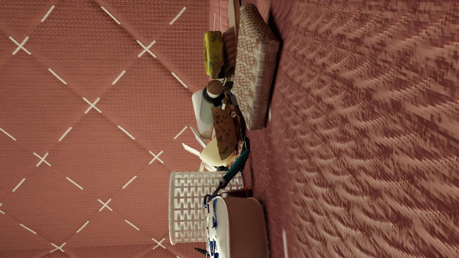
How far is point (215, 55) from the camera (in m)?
0.858
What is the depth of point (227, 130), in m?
0.821
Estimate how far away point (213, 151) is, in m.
0.952
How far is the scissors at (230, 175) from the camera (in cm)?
72.0
